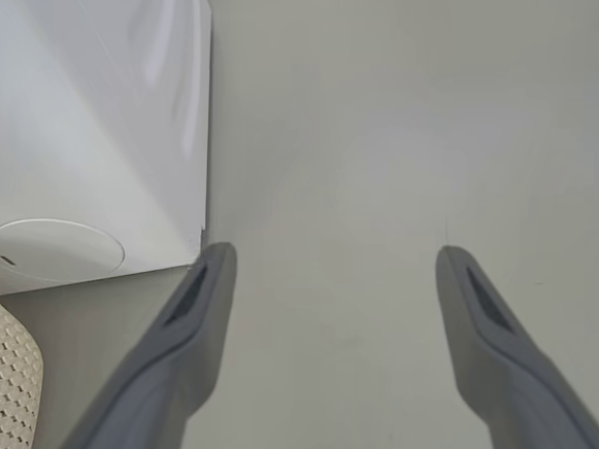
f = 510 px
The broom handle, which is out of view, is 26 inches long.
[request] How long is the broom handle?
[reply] 26 inches
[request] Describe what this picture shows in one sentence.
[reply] Two grey gripper fingers reach over a plain grey surface, with a glossy white object at the upper left and part of a cream, perforated object at the lower left.
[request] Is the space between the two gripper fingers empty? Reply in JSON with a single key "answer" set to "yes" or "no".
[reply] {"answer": "yes"}
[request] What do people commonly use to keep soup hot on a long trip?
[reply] A vacuum flask
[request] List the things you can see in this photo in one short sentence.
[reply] There are two gripper fingers, a glossy white object with a rounded outline on it, a cream perforated object and a grey surface.
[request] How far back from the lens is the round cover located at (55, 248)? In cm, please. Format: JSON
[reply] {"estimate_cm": 43.4}
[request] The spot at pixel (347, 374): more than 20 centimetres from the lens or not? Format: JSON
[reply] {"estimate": true}
